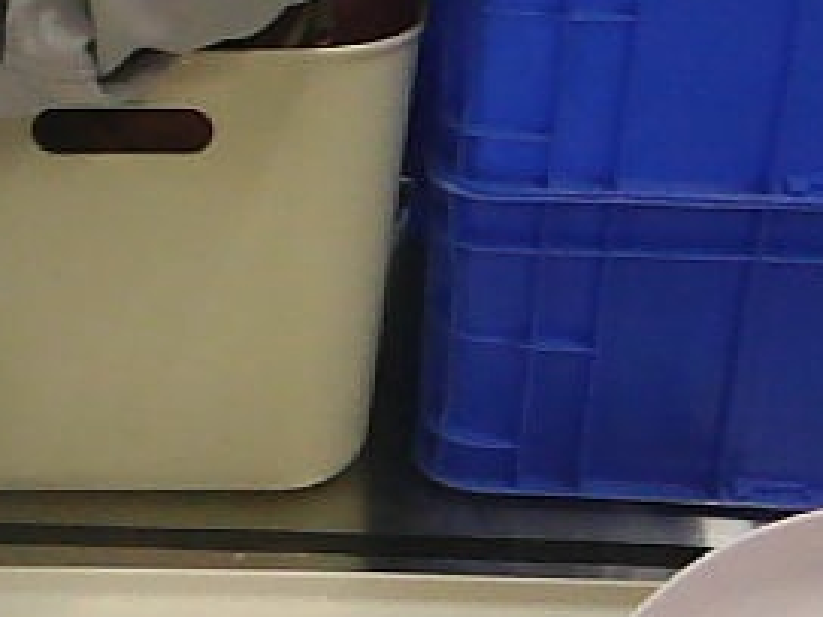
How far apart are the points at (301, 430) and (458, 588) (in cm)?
10.5
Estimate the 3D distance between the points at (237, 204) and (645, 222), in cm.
18.1
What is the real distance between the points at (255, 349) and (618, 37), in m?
0.213
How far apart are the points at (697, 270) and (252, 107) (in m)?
0.215
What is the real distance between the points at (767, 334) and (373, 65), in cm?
22.6
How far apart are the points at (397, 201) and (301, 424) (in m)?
0.119
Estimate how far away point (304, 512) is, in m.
0.724
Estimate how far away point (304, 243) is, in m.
0.660
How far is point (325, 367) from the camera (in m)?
0.689
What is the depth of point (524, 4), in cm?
62.4
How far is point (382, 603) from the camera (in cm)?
65.0
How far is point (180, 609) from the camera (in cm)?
65.2
